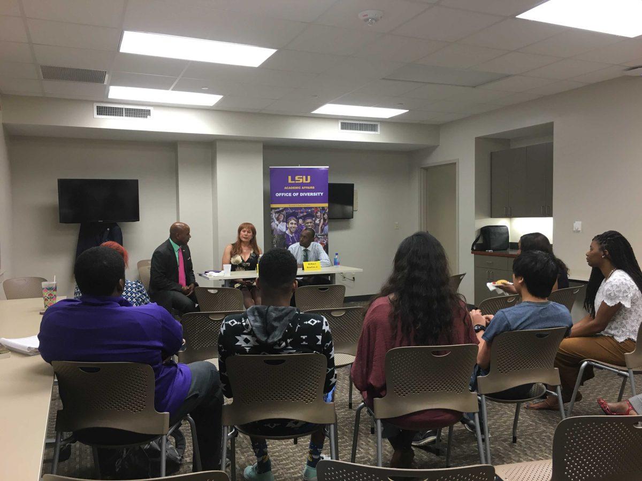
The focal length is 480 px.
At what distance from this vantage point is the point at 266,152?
7.93 meters

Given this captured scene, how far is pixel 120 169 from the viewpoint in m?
6.98

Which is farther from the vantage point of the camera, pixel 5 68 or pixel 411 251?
pixel 5 68

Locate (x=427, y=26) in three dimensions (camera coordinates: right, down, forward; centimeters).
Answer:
(83, -167, 378)

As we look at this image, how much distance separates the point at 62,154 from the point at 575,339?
656 cm

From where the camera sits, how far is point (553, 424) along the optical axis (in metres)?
3.24

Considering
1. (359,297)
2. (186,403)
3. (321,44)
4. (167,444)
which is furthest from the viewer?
(359,297)

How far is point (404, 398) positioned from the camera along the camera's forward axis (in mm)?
2090

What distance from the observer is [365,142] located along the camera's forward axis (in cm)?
775

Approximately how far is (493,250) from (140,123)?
524 centimetres

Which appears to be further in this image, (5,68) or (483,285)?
(483,285)

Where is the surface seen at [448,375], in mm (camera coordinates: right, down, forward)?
(555, 587, 2100)

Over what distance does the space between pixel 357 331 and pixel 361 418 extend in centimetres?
66

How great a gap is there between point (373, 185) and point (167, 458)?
6661 mm

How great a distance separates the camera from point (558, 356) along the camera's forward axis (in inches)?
130

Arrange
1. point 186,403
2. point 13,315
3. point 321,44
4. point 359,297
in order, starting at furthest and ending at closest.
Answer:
point 359,297 → point 321,44 → point 13,315 → point 186,403

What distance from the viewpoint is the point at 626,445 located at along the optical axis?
53.6 inches

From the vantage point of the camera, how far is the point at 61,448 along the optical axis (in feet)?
7.11

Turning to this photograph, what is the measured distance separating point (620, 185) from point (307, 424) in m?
4.89

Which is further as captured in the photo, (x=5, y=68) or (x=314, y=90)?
(x=314, y=90)

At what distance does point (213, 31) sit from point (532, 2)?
7.75 ft

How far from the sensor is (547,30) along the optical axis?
12.7 ft

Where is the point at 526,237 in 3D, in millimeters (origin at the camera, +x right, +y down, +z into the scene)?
(1595, -23, 3744)
